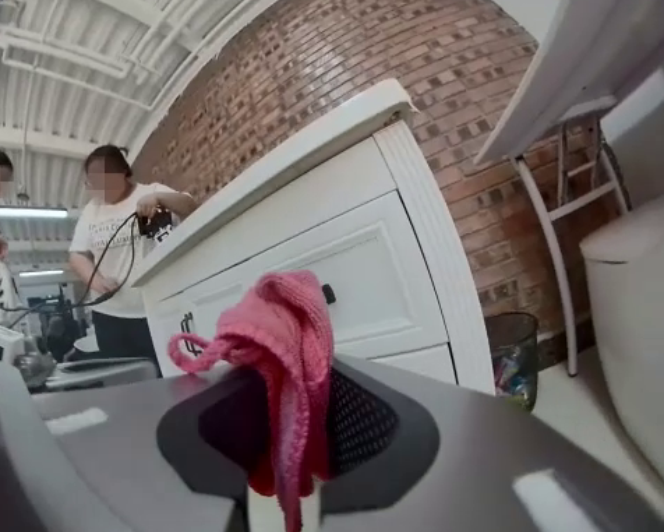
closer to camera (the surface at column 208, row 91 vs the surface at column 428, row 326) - the surface at column 428, row 326
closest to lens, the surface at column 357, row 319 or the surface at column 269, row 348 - the surface at column 269, row 348
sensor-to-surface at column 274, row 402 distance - 8.7 cm
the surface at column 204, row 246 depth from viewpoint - 45.2 cm
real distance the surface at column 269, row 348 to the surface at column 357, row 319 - 25.9 cm
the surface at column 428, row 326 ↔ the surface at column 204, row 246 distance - 49.2 cm
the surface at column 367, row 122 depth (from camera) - 25.5 cm
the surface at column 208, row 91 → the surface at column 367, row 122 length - 156.1 cm
